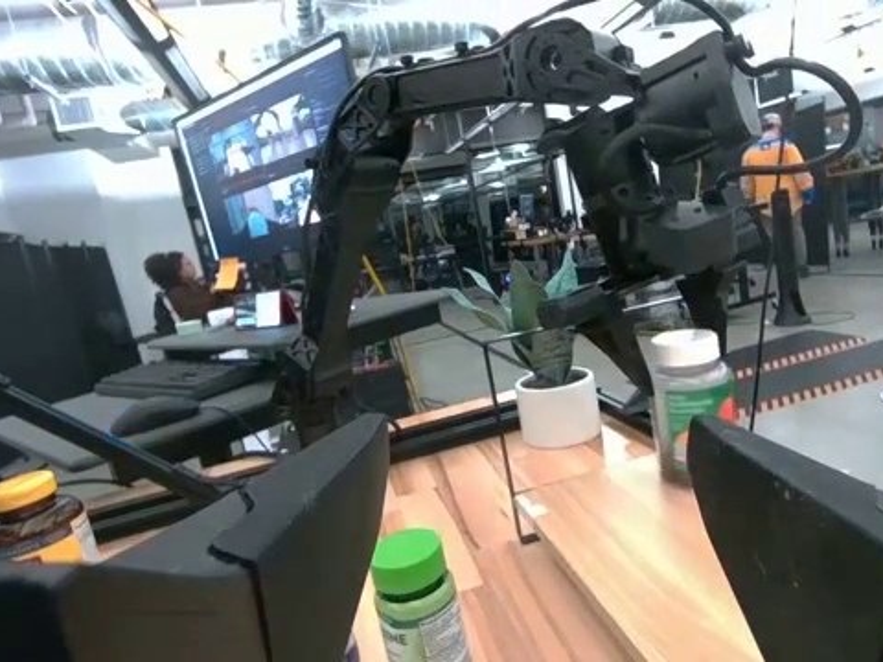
| side offset from the fingertips to the white cap located at 687,346 | Right 14 centimetres. |
| the yellow lid depth along approach from the fingertips | 19 centimetres. |
| horizontal and vertical fingertip correction for the yellow lid | Left 27 centimetres, then down 14 centimetres. |
| the white cap located at 687,346 forward distance from tips along the gripper's pointing direction | 32 centimetres. |
| claw tip to the green label located at 703,401 distance | 36 centimetres. |
